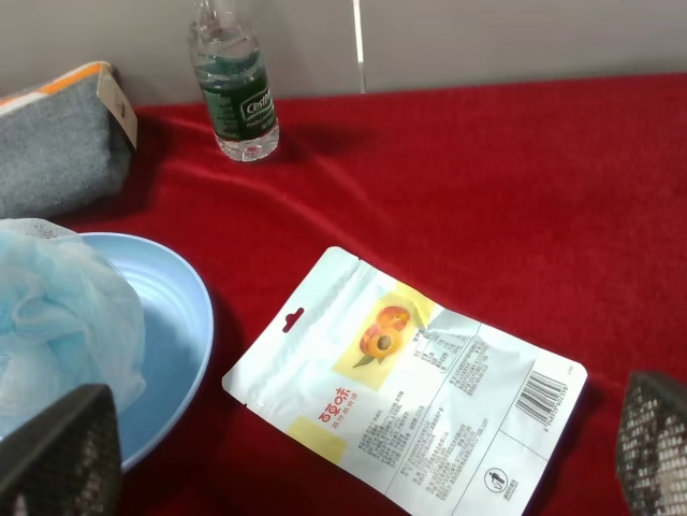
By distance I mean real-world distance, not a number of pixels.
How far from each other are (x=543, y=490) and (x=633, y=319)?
0.454 feet

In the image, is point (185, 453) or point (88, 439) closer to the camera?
point (88, 439)

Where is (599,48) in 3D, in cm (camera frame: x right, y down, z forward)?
(23.2, -19.2, 60.3)

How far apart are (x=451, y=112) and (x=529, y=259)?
0.181 meters

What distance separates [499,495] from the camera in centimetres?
34.6

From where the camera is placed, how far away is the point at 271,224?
20.17 inches

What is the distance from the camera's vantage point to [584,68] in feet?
2.019

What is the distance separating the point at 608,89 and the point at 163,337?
0.442m

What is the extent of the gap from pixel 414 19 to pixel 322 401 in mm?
358

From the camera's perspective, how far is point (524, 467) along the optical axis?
1.168ft

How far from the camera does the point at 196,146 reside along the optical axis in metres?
0.583

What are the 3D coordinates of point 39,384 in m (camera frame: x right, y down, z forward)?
(-0.146, 0.060, 0.314)

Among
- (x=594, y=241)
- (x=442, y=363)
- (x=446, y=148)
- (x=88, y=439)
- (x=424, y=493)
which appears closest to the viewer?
(x=88, y=439)

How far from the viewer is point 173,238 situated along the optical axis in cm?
50.9

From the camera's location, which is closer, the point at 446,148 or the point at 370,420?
the point at 370,420

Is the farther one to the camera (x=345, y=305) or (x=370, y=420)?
(x=345, y=305)

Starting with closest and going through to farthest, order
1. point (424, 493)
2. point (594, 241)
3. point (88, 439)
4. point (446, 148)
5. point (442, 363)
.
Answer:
point (88, 439)
point (424, 493)
point (442, 363)
point (594, 241)
point (446, 148)

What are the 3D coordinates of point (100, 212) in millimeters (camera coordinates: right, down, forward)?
(-198, -38, 530)

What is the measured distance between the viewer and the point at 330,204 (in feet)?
1.708

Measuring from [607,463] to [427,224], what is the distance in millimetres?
210

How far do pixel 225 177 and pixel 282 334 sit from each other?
7.08 inches

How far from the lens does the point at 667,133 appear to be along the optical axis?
552 mm

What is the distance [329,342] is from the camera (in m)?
0.422
